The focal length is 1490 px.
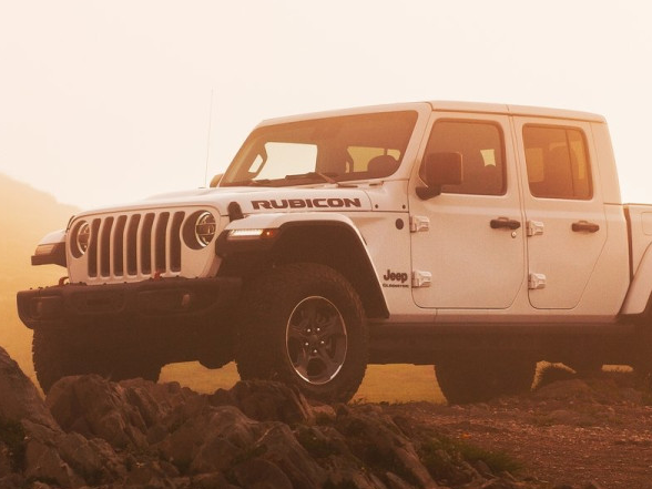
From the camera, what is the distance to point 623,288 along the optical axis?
13336 mm

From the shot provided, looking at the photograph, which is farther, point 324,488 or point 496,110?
point 496,110

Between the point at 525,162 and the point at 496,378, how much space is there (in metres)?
3.37

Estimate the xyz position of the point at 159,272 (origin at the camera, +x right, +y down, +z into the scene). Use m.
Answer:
(-1.20, 0.20, 10.78)

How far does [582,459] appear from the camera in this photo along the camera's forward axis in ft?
34.3

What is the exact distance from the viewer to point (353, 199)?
11207 mm

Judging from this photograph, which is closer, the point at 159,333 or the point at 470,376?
the point at 159,333

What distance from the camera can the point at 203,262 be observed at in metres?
10.5

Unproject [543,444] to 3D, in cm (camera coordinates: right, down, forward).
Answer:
(162, 148, 1099)

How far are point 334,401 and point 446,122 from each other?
2567 millimetres

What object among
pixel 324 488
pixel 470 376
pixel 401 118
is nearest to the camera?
pixel 324 488

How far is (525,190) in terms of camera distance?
488 inches

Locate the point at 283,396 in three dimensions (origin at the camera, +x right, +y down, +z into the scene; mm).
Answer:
(-287, 1019, 9989)

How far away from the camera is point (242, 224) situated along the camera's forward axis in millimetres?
10442

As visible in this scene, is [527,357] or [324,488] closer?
[324,488]

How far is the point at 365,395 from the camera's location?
13332 millimetres

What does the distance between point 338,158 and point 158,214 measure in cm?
179

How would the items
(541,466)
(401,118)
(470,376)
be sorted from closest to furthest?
(541,466) → (401,118) → (470,376)

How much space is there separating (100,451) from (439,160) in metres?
3.47

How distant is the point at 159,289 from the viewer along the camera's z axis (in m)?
10.5

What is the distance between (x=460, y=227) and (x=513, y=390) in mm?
3867

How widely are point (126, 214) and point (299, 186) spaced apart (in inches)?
54.6

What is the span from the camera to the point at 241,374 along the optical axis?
34.9 ft
